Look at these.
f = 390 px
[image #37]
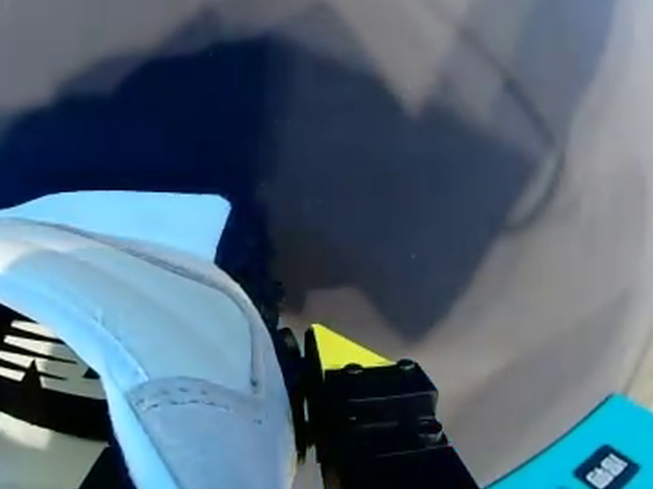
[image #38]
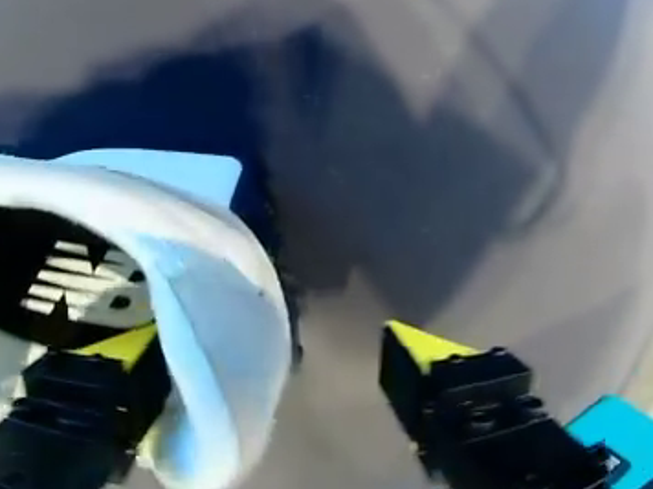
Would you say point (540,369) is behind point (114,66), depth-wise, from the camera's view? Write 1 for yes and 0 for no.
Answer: 1
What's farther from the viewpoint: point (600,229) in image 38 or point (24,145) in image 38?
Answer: As for point (600,229) in image 38 and point (24,145) in image 38, the farther away is point (600,229) in image 38.
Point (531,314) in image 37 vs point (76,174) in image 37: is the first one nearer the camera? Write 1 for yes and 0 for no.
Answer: 0
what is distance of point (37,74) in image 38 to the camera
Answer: The distance between the camera and point (37,74) in image 38 comes out to 12.1 cm.
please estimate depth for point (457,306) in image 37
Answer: The distance between the camera and point (457,306) in image 37 comes out to 20.3 cm.
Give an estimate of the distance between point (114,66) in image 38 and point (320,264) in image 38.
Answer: The direct distance between point (114,66) in image 38 and point (320,264) in image 38 works out to 13.0 cm.
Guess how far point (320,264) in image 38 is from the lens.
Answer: The z-distance from the camera to point (320,264) in image 38 is 18.4 cm.
